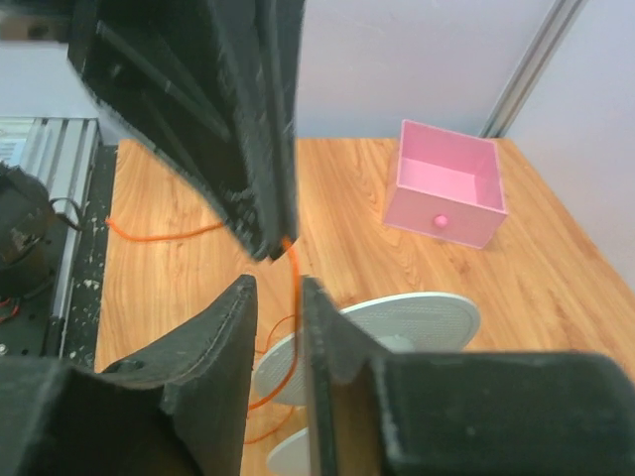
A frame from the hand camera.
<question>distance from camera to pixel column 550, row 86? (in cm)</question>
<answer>73.9cm</answer>
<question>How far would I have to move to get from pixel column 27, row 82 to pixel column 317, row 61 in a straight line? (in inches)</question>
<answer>16.9in</answer>
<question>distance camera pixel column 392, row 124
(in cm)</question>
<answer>79.4cm</answer>
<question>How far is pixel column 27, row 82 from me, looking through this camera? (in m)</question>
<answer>0.590m</answer>
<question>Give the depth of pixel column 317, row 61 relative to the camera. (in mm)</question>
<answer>663mm</answer>
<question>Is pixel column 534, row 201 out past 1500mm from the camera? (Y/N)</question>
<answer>N</answer>
